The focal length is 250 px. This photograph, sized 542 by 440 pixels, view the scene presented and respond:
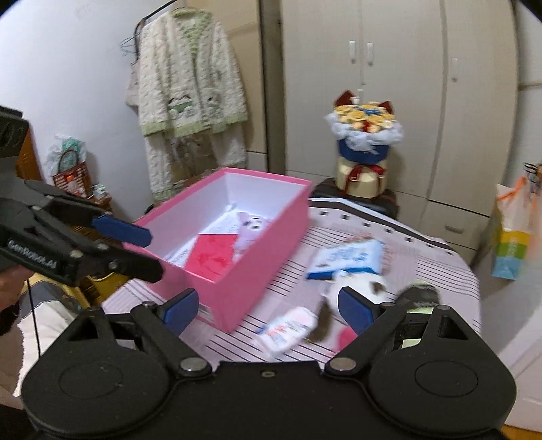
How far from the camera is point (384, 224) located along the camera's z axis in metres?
0.566

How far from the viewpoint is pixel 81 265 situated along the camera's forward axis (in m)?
0.111

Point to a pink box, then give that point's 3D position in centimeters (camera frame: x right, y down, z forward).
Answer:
[237, 281], at (-3.8, 5.9, 30.8)

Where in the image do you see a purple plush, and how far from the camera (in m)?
(251,226), 0.475 m

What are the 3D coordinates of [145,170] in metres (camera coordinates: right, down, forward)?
(-0.870, -0.451, 1.594)

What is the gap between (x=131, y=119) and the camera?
4.458ft

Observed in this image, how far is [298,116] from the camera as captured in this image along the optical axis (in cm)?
107.1

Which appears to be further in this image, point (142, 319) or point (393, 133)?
point (393, 133)

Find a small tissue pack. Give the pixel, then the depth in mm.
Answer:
[288,331], 313 mm

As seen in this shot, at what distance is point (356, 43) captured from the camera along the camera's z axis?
30.05 inches

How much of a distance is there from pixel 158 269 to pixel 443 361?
0.555 feet

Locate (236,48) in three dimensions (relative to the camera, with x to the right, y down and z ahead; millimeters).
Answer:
(-174, -1004, 1087)

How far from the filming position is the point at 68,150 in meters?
1.006

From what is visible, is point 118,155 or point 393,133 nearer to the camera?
point 393,133

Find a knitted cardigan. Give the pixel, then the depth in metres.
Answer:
(186, 84), 0.948 metres

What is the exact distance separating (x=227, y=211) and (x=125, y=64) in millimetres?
1411

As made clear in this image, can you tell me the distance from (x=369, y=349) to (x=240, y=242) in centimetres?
40.5

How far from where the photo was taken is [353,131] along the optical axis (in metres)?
0.742

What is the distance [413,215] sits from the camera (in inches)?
41.30

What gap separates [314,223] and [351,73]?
74.9 cm

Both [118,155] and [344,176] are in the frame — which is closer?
[344,176]
